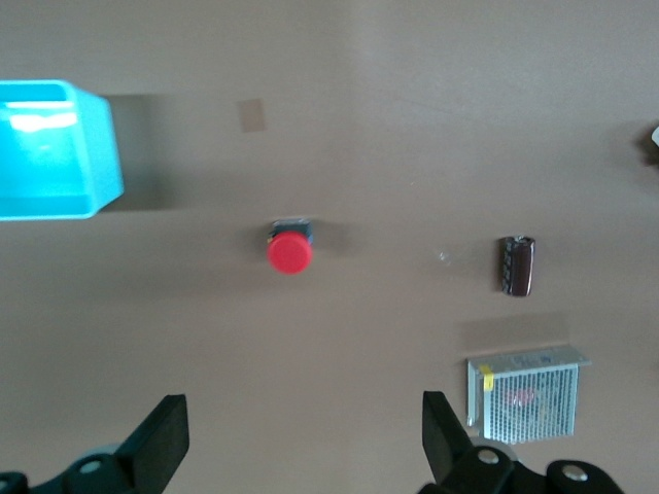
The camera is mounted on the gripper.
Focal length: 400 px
From the camera, how far is the cyan box? Tell me briefly. -> Relative to the camera, the cyan box sits at a depth of 39.1 centimeters.
I need the width of the red button. Tell me briefly. -> The span of the red button from edge to edge is 3.7 centimeters.
what depth is the red button at
Tell me briefly. -> From where the picture was taken, the red button is about 35.1 centimeters away.
